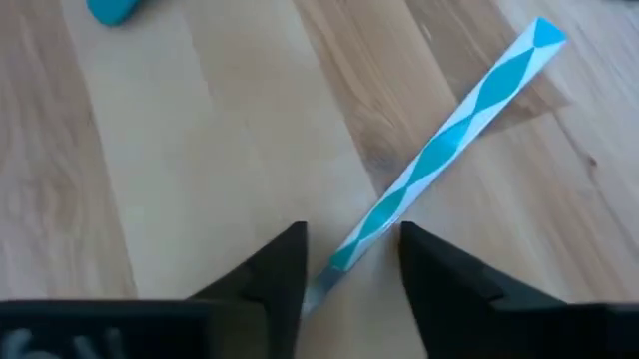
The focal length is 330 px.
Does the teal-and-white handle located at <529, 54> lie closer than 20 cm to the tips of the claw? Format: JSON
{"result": true}

